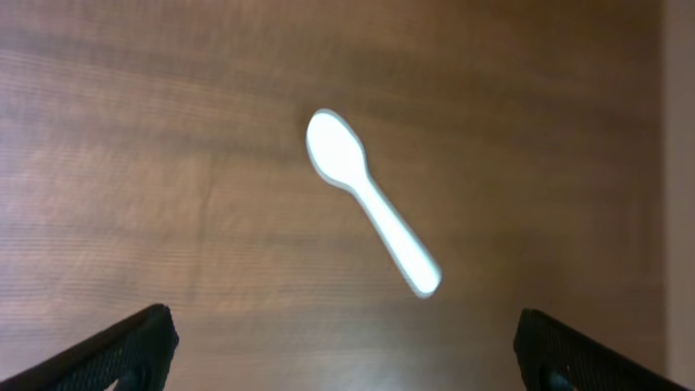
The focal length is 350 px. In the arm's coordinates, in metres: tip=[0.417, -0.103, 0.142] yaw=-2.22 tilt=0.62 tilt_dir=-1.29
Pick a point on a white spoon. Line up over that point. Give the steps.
White spoon: at (333, 146)
Where the gripper would land: (255, 258)
Error right in the picture: about 0.051 m
Error up in the picture: about 0.077 m
Picture right, in the arm's axes = (cos(yaw), sin(yaw)) = (cos(-2.22), sin(-2.22)) = (-0.605, -0.797)
Picture up, in the arm's axes = (-sin(yaw), cos(yaw)) = (0.797, -0.605)
Move = error right * picture right + error up * picture up = 0.051 * (-0.605, -0.797) + 0.077 * (0.797, -0.605) = (0.031, -0.087) m
New position = tip + move = (0.417, -0.103) + (0.031, -0.087) = (0.448, -0.190) m
Distance to move = sqrt(0.031^2 + (-0.087)^2) = 0.092 m
Lined up before moving (within 0.02 m)? 0.092 >= 0.02, so no
